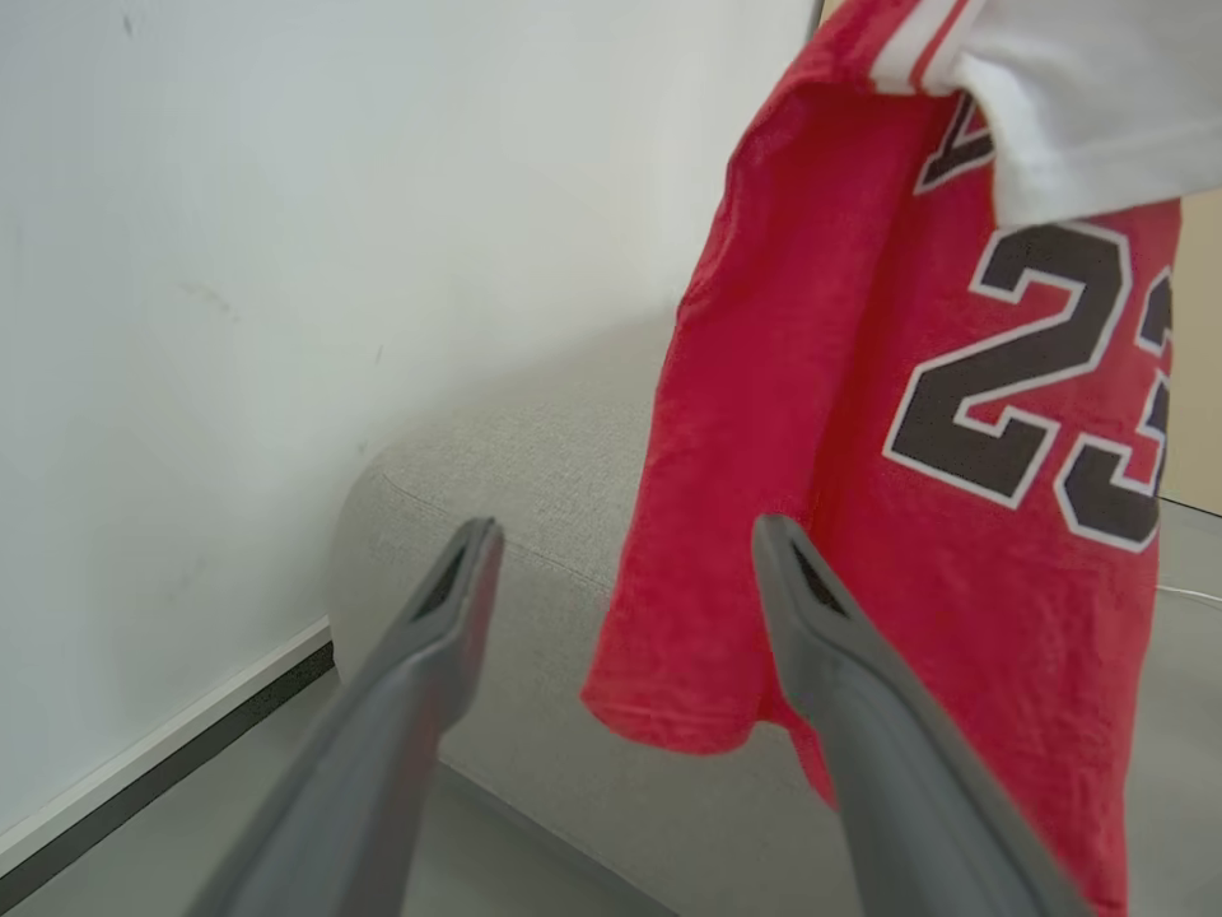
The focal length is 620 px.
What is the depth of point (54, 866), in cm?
48.2
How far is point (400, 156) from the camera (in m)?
0.569
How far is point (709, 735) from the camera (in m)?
0.231
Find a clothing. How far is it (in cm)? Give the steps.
Location: (912, 396)
Edge pixels: (662, 373), (1153, 493)
Apparent size = √((1153 - 662)² + (493 - 373)²) = 505 px
True size ≈ 15.3 cm
Distance from the camera = focal length · true size / apparent size = 620 · 15.3 / 505 = 18.8 cm
